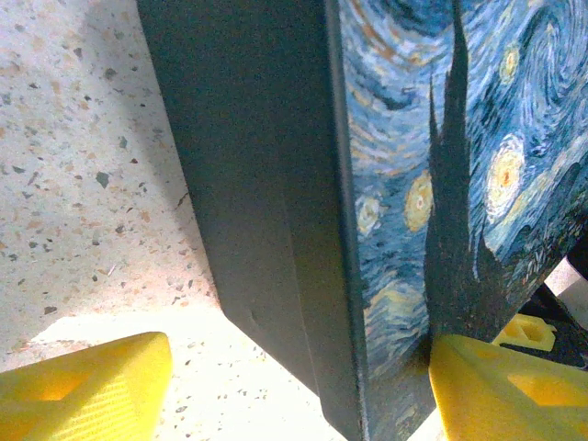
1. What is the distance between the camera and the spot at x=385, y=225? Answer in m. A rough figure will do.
0.07 metres
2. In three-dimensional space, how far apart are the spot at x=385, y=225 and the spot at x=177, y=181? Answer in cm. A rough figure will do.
7 centimetres
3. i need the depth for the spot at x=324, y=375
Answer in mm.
84 millimetres
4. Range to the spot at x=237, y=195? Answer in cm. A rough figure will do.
9 centimetres
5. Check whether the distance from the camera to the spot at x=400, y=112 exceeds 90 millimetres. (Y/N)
N
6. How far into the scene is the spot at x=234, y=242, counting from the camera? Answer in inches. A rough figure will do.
4 inches
